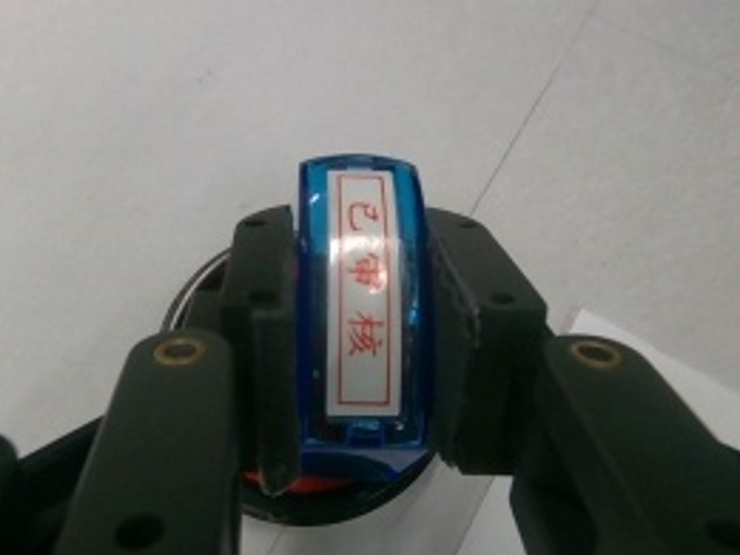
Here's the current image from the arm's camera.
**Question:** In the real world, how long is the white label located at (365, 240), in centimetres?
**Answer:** close to 4.3 cm

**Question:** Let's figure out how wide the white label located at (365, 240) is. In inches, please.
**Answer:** 0.5 in, roughly.

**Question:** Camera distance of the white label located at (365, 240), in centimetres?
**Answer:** 10.3 cm or so.

